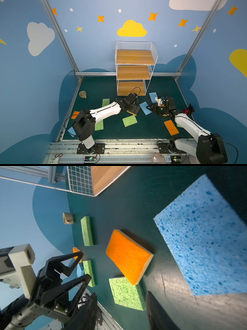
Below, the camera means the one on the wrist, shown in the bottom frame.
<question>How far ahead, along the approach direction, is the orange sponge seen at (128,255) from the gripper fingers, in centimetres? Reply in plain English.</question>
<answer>The forward distance from the fingertips along the approach axis to the orange sponge seen at (128,255) is 11 centimetres.</answer>
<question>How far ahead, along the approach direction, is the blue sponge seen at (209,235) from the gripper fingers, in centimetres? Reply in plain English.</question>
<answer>The forward distance from the fingertips along the approach axis to the blue sponge seen at (209,235) is 4 centimetres.</answer>
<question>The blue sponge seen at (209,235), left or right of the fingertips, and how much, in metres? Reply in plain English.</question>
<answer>To line the gripper up with the blue sponge seen at (209,235), it needs to move 0.10 metres to the right.</answer>
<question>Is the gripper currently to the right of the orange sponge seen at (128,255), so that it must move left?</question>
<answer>no</answer>
